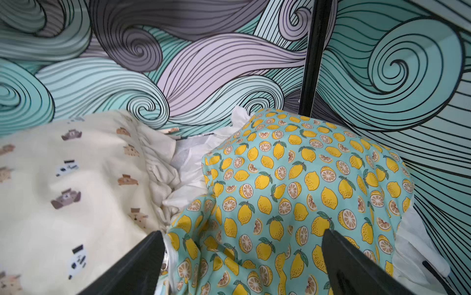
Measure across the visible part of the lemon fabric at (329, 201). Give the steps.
Physical span ~ 32.4 cm
Endpoints: (196, 201), (412, 201)
Span in the image = 412 - 196 = 216 px
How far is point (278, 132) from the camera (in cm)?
29.5
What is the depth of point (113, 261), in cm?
19.9
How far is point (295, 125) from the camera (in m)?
0.304
